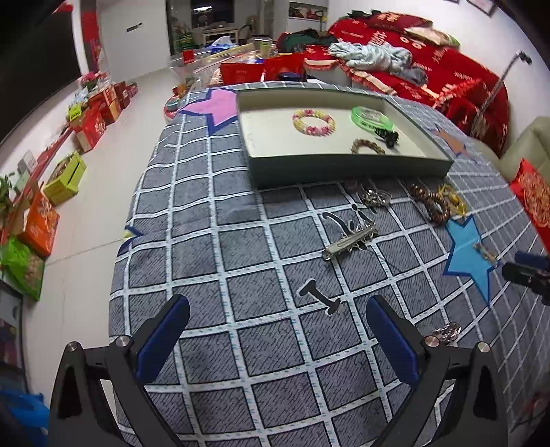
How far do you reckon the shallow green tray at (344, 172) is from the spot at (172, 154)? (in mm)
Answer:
From the shallow green tray at (344, 172) to the spot at (172, 154) it is 209mm.
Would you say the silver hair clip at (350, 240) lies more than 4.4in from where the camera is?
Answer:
Yes.
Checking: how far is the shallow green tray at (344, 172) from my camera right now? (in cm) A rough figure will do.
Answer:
The depth of the shallow green tray at (344, 172) is 21cm.
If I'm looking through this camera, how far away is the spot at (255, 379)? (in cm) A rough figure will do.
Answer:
The estimated depth of the spot at (255, 379) from the camera is 11cm.
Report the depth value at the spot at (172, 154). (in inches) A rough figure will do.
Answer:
From the lens, the spot at (172, 154) is about 9in away.
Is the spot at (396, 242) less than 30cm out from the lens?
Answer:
Yes.
